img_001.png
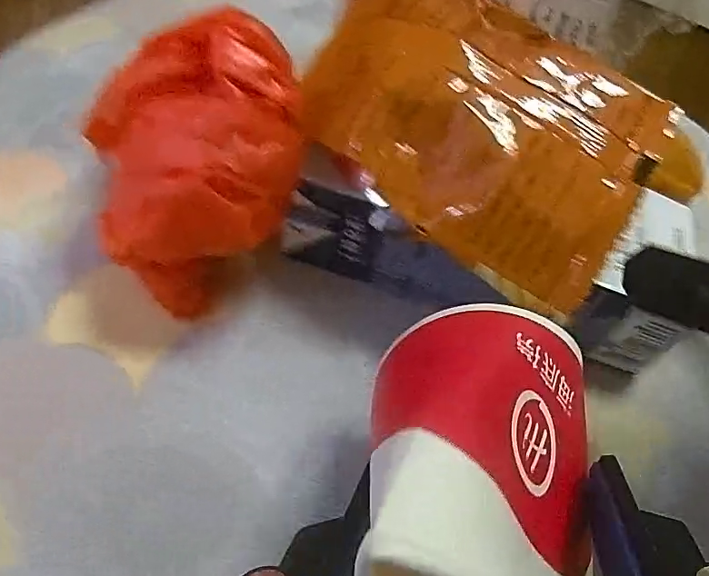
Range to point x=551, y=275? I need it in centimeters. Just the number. 13.8
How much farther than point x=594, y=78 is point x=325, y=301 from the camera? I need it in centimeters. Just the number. 3.1
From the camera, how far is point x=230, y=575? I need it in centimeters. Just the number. 11.6
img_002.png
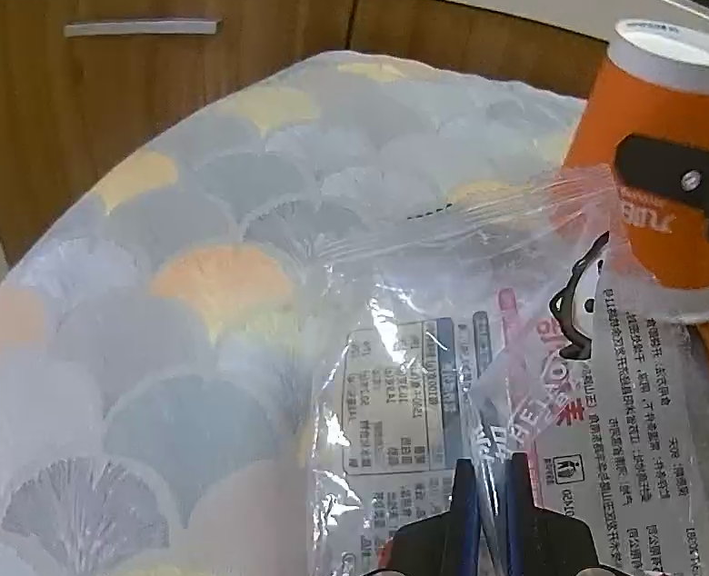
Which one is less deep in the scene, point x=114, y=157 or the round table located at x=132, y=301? round table located at x=132, y=301
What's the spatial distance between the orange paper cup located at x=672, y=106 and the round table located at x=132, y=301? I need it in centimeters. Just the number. 20.9
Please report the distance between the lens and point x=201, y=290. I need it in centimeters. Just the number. 21.8
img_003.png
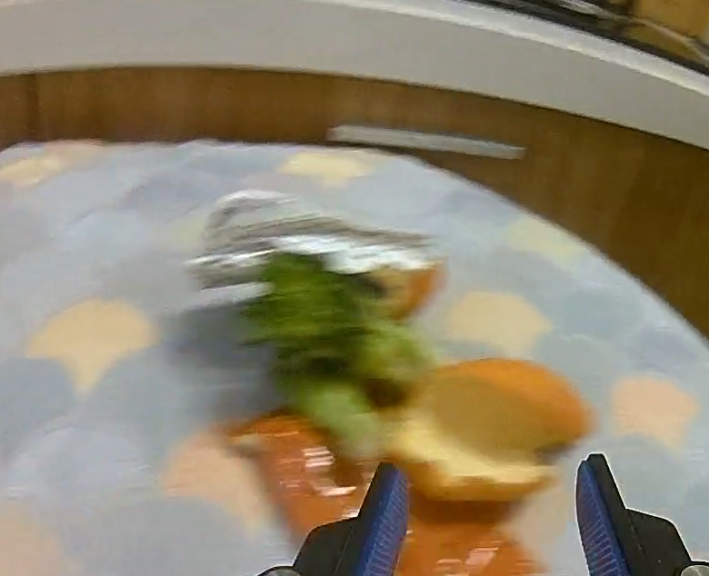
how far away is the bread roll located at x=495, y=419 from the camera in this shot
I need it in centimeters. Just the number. 18.7
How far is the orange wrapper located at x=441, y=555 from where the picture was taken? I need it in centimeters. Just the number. 17.4
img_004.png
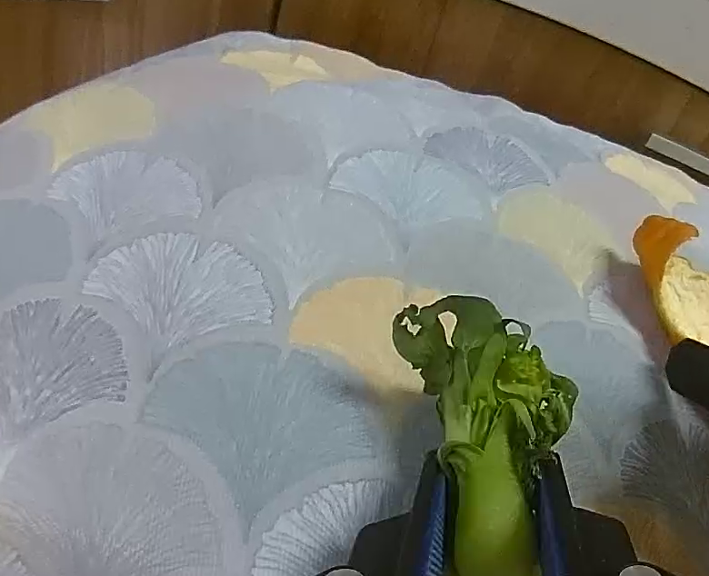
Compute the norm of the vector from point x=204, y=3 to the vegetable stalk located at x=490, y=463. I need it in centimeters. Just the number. 30.0
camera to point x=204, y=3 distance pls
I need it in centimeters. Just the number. 29.3
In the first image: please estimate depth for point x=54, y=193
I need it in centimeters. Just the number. 19.2
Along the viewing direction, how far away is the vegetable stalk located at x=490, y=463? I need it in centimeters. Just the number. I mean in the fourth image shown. 10.8
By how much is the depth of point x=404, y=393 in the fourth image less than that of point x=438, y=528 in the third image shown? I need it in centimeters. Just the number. 3.0
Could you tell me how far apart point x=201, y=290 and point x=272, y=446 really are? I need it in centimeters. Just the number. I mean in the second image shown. 7.4
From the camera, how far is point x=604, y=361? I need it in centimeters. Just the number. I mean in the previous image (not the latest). 26.8
